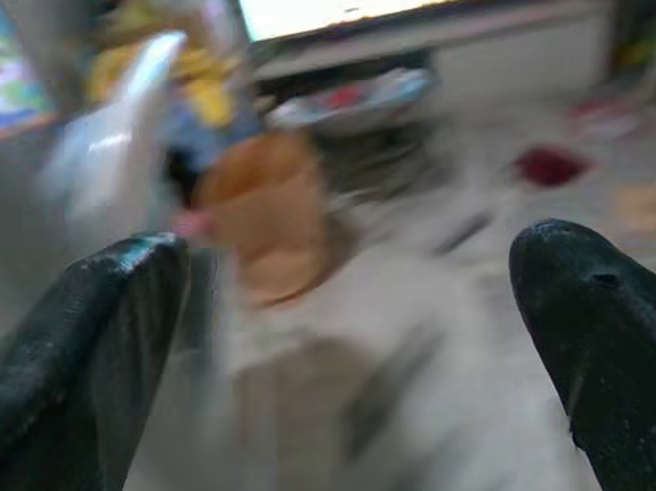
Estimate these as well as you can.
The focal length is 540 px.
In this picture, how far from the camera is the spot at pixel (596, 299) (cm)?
About 8 cm.
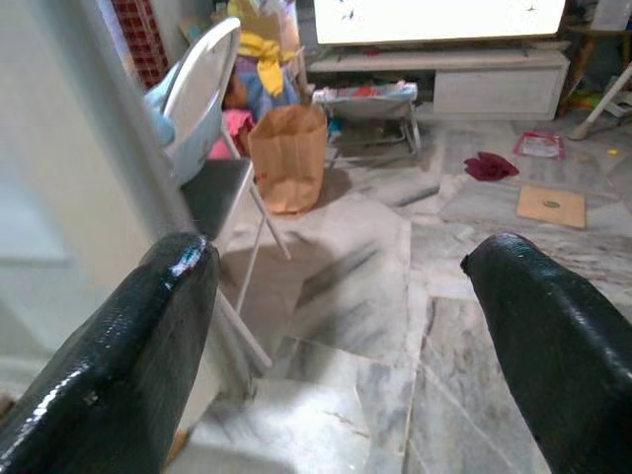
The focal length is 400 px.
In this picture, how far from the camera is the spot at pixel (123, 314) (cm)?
About 6 cm.
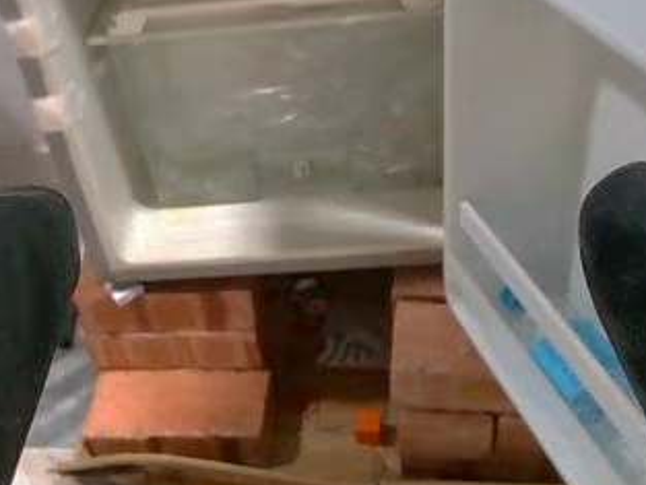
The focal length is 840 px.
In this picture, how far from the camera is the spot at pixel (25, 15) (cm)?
About 71 cm.
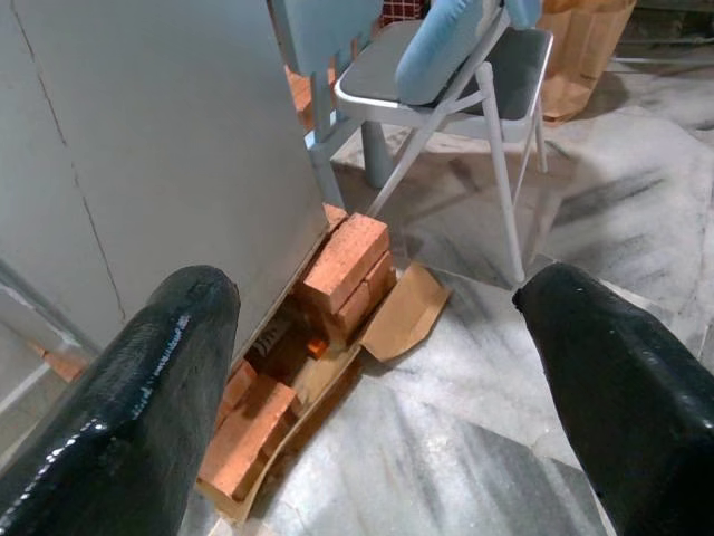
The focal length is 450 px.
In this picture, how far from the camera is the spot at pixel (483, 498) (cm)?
About 78 cm.
